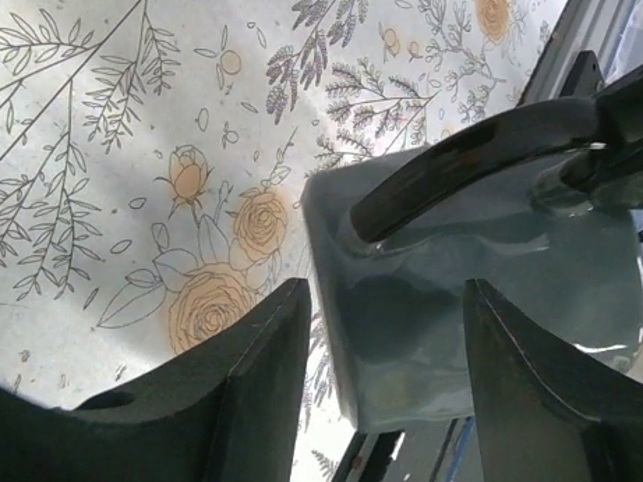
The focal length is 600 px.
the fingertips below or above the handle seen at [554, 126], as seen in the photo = below
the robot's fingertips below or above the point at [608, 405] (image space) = above
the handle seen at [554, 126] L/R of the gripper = right
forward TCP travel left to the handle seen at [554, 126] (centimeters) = 2
